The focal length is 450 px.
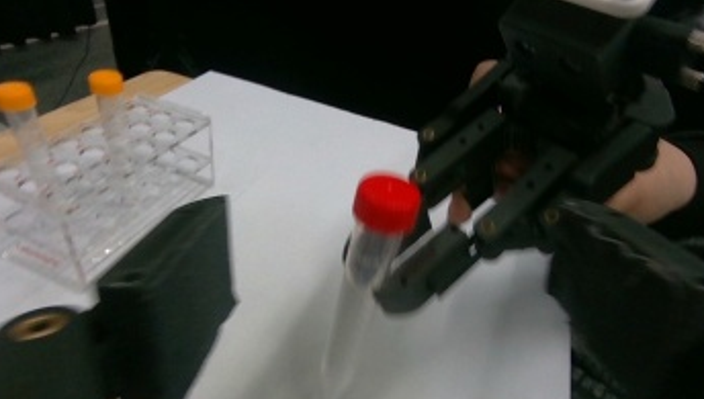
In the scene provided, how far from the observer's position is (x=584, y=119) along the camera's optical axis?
176 millimetres

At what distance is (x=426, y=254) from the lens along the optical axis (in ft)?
0.544

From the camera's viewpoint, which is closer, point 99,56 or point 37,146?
point 37,146

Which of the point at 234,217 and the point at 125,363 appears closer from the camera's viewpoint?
the point at 125,363

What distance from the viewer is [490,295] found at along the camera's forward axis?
35.5 centimetres

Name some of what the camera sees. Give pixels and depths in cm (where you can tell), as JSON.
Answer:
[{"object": "clear rack", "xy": [103, 193]}, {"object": "red-capped tube", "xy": [367, 271], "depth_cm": 15.8}]

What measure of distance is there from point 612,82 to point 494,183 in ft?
0.235

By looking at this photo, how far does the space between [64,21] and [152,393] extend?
2.748 metres

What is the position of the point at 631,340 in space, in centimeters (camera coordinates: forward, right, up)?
(6.9, 4.4, -2.2)

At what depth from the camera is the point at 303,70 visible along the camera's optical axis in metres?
1.118

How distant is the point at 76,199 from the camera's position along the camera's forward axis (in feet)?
0.924

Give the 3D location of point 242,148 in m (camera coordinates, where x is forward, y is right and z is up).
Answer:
(0.486, -0.120, 0.056)

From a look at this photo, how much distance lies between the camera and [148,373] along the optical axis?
0.249 ft

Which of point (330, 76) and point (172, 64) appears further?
point (172, 64)

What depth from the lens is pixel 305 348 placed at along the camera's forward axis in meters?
0.295

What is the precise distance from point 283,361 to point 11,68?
229.8cm

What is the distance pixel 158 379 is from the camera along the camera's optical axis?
3.02 inches

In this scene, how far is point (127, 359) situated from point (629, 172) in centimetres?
18.0
